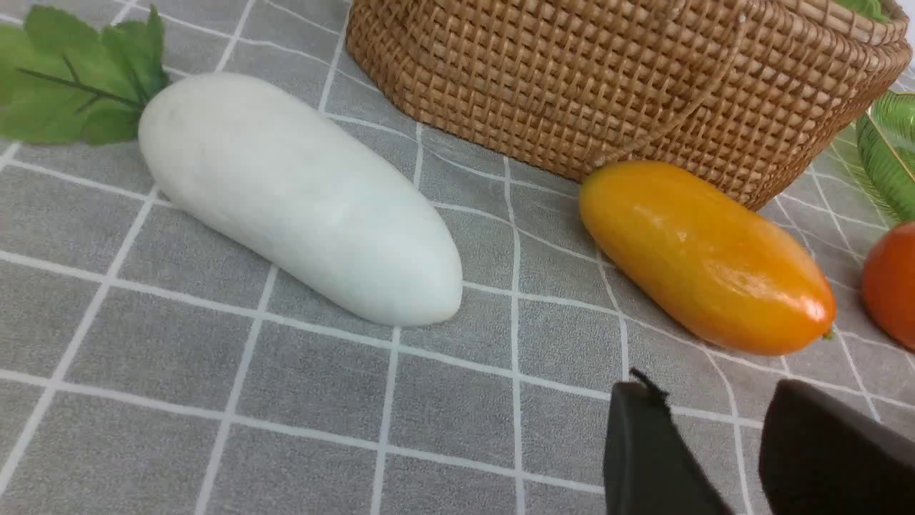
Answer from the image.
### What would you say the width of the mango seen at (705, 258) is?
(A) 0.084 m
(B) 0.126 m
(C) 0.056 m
C

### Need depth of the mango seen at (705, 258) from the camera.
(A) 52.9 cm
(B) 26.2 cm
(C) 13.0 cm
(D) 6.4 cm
B

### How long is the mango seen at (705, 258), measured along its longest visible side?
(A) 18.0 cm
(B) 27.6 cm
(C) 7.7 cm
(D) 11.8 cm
D

